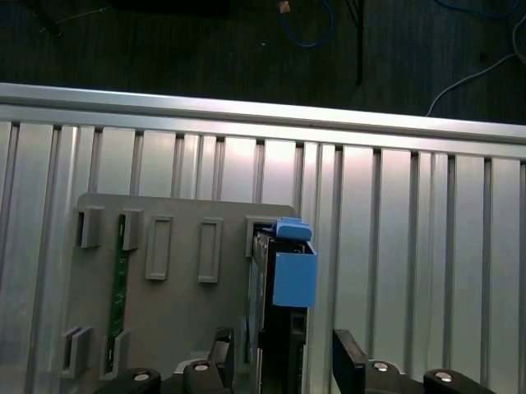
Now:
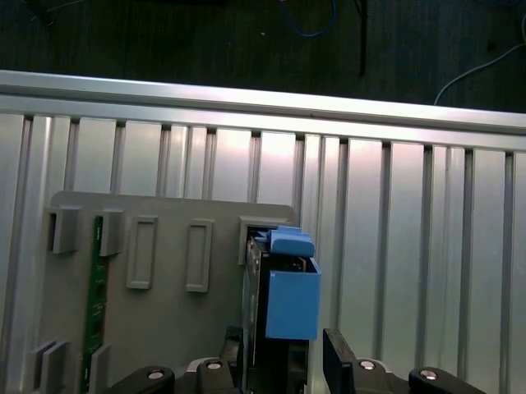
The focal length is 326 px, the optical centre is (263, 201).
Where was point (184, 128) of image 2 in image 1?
[196, 137]
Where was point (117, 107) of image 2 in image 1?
[137, 117]
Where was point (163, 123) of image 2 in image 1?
[177, 132]
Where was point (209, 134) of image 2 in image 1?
[218, 142]
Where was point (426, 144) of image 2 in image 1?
[412, 151]
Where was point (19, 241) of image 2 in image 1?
[48, 238]
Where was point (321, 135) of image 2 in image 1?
[319, 143]
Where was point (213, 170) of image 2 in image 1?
[221, 174]
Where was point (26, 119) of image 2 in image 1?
[55, 129]
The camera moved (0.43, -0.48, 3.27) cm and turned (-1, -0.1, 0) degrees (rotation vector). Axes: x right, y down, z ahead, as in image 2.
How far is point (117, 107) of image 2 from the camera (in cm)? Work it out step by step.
Match in image 1: (137, 117)
Lens distortion: small
With the camera's turn undone = (137, 117) rotated by (1, 0.1, 0) degrees = (137, 111)
Shift in x = 137 - 117 = 20 px
Pixels from centre = 137 - 263 = -126 px
Depth = (focal length * move right - pixels from centre * move ahead) / shift = (326 * 0.43 - (-126) * 3.27) / 20 = (140.18 - (-412.02)) / 20 = 552.2 / 20 = 27.6 cm
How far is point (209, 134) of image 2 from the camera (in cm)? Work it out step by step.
Match in image 1: (218, 142)
Lens distortion: small
With the camera's turn undone = (218, 142) rotated by (1, 0.1, 0) degrees = (218, 136)
Shift in x = 218 - 209 = 9 px, too small to triangulate
Estimated depth: about 28.8 cm
